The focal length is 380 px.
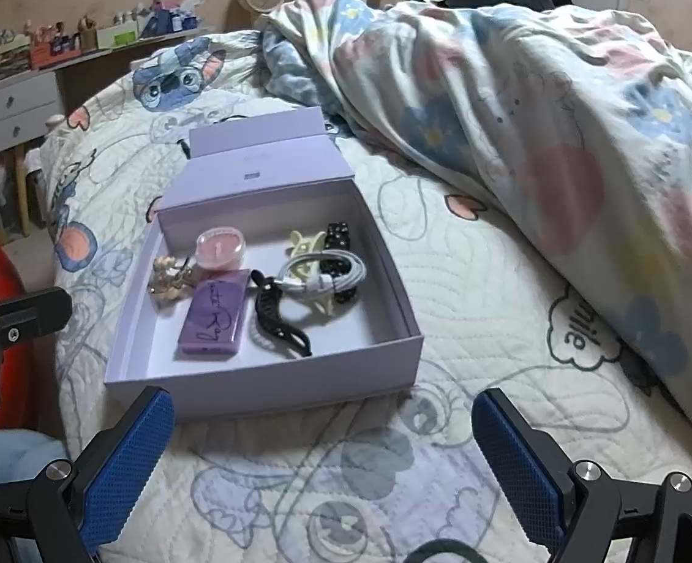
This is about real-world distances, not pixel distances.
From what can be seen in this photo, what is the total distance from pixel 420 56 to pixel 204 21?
65.21 inches

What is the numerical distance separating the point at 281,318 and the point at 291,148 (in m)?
0.287

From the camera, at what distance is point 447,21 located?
51.2cm

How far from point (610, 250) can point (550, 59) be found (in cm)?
22.9

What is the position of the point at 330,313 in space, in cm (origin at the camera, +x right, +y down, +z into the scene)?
(-1.3, 2.7, 32.1)

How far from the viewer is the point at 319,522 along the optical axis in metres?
0.206

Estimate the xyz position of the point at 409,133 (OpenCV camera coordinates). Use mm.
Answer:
(95, -216, 520)

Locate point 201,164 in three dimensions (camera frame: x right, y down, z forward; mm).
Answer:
(-207, -170, 499)

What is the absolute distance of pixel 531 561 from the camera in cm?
17.9

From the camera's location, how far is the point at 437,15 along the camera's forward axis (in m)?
0.536

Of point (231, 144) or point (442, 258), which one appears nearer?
point (442, 258)

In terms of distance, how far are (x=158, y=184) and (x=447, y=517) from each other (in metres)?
0.537

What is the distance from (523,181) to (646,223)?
158 millimetres

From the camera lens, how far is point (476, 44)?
1.499 feet

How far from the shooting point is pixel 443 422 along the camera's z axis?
0.262 m

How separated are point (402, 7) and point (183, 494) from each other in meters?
0.836

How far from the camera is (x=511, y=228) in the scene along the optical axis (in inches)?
16.38

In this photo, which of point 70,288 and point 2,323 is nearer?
point 2,323

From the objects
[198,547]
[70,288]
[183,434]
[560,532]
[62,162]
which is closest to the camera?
[560,532]

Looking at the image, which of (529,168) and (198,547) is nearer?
(198,547)

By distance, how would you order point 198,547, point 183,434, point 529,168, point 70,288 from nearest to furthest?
1. point 198,547
2. point 183,434
3. point 70,288
4. point 529,168

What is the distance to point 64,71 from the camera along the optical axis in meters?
1.094

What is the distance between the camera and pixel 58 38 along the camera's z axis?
3.537ft
